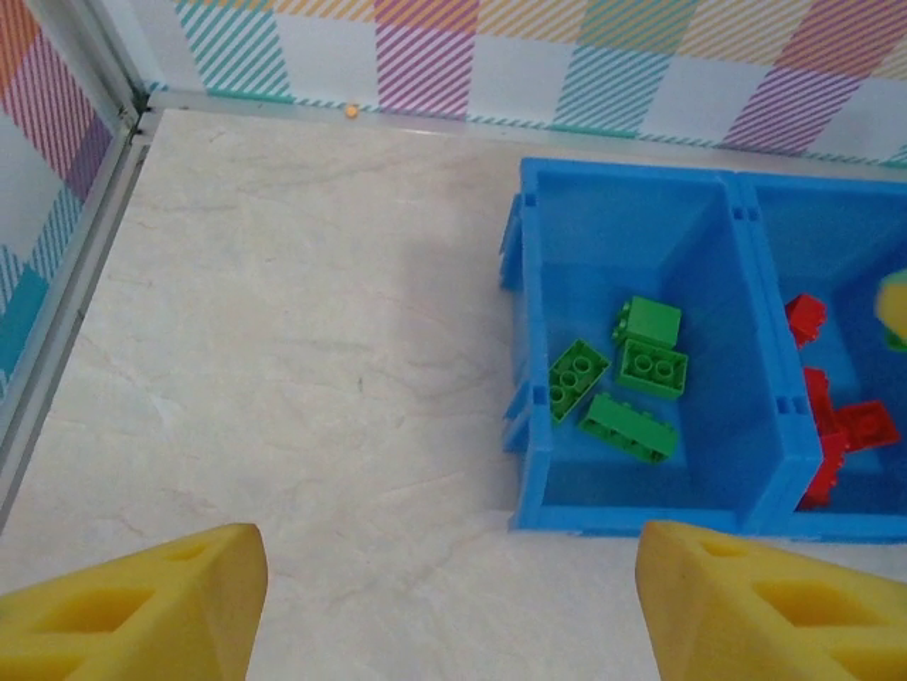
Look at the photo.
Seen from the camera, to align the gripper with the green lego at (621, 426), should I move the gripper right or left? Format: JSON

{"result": "right"}

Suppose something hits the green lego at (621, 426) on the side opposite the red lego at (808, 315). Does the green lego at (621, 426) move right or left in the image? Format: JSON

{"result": "right"}

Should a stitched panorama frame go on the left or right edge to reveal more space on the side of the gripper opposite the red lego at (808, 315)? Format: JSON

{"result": "left"}

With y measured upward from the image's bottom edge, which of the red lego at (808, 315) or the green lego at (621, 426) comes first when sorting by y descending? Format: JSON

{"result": "the red lego"}

